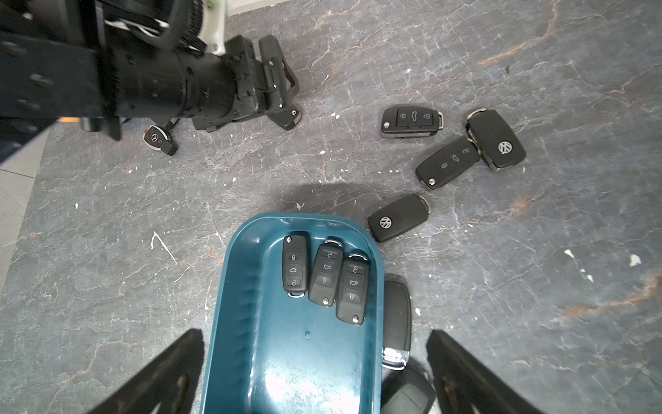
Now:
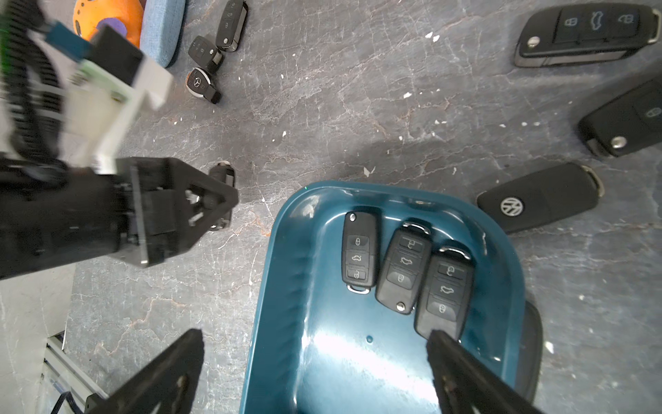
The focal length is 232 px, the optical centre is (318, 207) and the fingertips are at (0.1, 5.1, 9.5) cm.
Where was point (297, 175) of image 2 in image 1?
[245, 211]
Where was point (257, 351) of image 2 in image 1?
[213, 363]
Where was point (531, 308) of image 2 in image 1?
[403, 287]
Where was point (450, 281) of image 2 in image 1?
[355, 276]
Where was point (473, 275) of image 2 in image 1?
[369, 270]
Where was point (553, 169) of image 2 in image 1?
[405, 198]
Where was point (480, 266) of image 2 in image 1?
[372, 263]
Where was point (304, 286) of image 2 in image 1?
[254, 300]
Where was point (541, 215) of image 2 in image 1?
[401, 226]
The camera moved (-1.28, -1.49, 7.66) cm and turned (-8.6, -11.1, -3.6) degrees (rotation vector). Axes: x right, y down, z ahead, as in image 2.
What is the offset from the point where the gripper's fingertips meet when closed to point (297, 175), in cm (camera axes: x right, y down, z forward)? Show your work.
Same point in image 1: (245, 211)
Lens distortion: small
Without the rotation = (245, 211) rotated by (8.6, 11.1, 3.6) degrees = (293, 173)
Disparity in x = 293 - 297 = -4 px, too small to triangulate
Depth by eye ≈ 26.2 cm
Right of the camera ≈ -2.4 cm
Down from the camera ≈ -3.4 cm
Offset = (right, down, depth) - fingertips = (-2.4, -3.4, 26.2) - (0.1, 5.1, 9.5) = (-2.5, -8.5, 16.7) cm
Would closing now pinch that exact spot? no
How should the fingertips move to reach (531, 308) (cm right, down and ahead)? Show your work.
Same point in image 1: (403, 287)
Lens distortion: small
Without the rotation = (403, 287) rotated by (8.6, 11.1, 3.6) degrees = (449, 262)
Disparity in x = 449 - 531 = -82 px
Pixels from centre = 449 - 318 = 131 px
Depth = (focal length * move right - pixels from centre * move ahead) / disparity = (232 * (-1.28) - 131 * 7.66) / (-82) = (-296.96 - 1003.46) / (-82) = -1300.42 / (-82) = 15.9 cm
Right of the camera ≈ 14.6 cm
Down from the camera ≈ 6.4 cm
Offset = (right, down, depth) - fingertips = (14.6, 6.4, 15.9) - (0.1, 5.1, 9.5) = (14.5, 1.3, 6.4) cm
Would closing now pinch that exact spot? no
